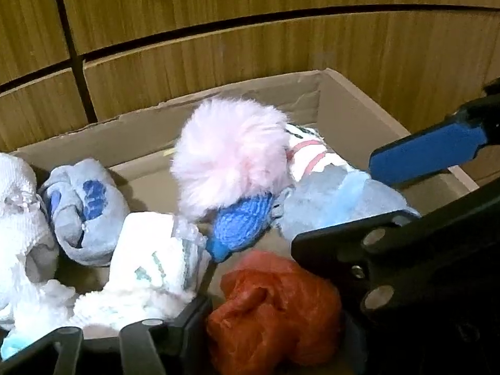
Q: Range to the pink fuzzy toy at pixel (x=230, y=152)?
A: Depth: 16 centimeters.
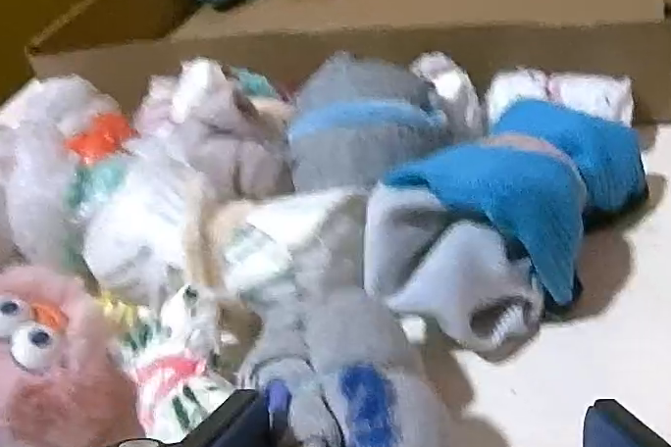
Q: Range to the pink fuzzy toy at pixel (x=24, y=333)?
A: Depth: 18 centimeters.
